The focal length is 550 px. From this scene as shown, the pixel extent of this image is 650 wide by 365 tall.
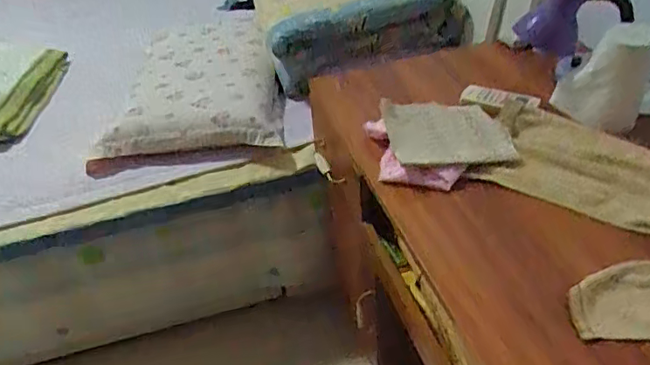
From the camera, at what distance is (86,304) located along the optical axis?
49.10 inches

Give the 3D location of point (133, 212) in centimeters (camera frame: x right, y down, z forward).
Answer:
(-41.7, 6.6, 119.1)

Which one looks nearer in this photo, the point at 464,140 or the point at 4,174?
the point at 464,140

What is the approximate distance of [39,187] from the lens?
122.3cm

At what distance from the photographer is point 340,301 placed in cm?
137.2

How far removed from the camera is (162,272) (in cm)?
125.8

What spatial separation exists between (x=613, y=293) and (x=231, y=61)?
1.12 metres

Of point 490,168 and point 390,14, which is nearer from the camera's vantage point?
point 490,168

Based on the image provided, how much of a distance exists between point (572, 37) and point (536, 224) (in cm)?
36.5

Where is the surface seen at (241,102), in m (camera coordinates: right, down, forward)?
(-0.195, -0.187, 1.279)

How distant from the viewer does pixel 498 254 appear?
77.8 cm

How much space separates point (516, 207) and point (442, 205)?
0.338 ft

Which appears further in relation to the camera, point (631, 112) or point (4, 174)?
point (4, 174)

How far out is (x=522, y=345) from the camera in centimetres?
76.3

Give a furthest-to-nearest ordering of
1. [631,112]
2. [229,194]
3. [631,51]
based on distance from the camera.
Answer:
[229,194] → [631,112] → [631,51]

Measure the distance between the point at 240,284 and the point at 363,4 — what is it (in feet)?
2.37

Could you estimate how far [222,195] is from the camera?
1213mm

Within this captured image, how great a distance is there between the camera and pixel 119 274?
1.23 metres

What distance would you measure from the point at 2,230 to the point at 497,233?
3.176ft

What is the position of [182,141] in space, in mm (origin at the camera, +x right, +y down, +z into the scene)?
(-316, -92, 1209)

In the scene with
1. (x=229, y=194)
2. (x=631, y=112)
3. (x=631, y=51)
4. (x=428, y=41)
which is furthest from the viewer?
(x=428, y=41)

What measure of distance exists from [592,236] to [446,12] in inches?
30.30

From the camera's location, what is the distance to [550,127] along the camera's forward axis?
2.828 ft
